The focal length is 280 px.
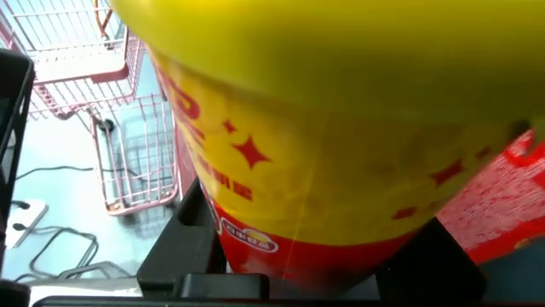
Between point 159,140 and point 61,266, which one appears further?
point 159,140

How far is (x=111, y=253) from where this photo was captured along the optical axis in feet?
3.46

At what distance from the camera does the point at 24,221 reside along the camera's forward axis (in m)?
1.09

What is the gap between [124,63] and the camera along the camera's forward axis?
65.0 centimetres

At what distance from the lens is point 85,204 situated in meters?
1.16

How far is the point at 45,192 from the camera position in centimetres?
117.9

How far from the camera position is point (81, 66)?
25.33 inches

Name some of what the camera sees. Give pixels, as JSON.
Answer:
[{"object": "wire cart", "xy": [103, 111]}]

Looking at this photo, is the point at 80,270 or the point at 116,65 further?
the point at 80,270

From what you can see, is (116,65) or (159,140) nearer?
(116,65)

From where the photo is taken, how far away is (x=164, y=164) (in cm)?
126.4

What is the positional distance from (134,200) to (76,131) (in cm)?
52.8

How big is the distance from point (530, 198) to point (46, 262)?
1.37 m

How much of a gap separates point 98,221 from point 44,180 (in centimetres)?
34.5

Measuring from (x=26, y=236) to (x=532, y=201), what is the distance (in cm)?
146.6

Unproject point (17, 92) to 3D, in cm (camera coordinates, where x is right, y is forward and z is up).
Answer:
(-35.4, 38.4, 8.5)

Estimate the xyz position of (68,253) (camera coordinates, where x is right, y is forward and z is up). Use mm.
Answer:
(-773, 1048, -378)

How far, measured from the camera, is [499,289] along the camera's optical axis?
0.707 ft
